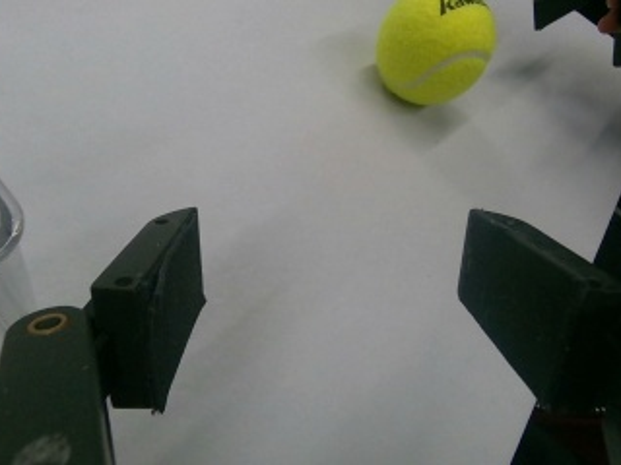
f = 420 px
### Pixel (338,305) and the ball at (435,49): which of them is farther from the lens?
Farther: the ball at (435,49)

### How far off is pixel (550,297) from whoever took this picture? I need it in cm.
It's about 7.8 centimeters away.

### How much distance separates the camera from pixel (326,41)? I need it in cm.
About 27.9 centimeters.

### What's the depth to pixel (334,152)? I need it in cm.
I'd estimate 22.5 centimeters.

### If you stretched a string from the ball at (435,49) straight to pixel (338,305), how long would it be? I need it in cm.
My estimate is 14.4 centimeters.

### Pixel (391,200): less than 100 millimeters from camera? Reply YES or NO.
NO

